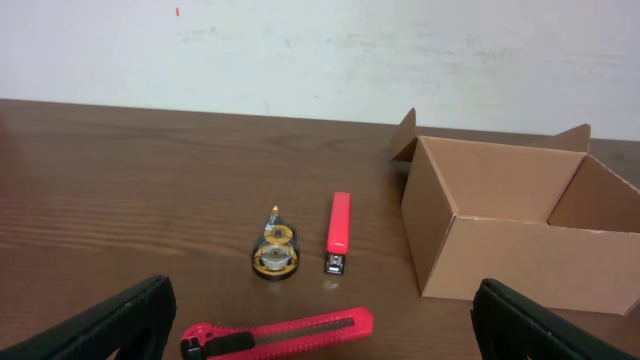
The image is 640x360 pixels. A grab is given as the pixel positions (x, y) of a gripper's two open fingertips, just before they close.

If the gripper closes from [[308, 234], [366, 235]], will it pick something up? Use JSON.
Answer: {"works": true}

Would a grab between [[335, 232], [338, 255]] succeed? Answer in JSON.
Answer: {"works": false, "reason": "too_narrow"}

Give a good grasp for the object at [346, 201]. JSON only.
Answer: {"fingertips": [[318, 232], [356, 236]]}

